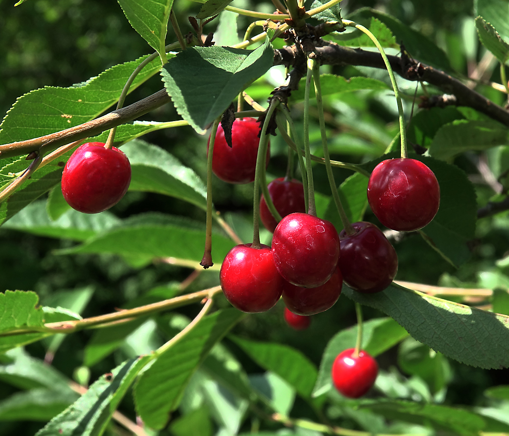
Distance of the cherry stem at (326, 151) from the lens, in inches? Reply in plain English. Seen from the camera, the cherry stem at (326, 151) lies at a depth of 7.6 in.
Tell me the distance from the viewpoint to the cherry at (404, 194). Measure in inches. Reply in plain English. The camera depth at the cherry at (404, 194) is 6.9 in.
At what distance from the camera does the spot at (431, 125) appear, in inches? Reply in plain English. The camera sees the spot at (431, 125) at a depth of 9.7 in.
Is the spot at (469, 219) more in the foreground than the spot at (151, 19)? no
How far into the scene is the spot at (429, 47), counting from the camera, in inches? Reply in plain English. In this image, the depth of the spot at (429, 47) is roughly 11.0 in.
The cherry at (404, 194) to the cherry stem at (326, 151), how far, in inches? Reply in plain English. The cherry at (404, 194) and the cherry stem at (326, 151) sit about 1.0 in from each other.
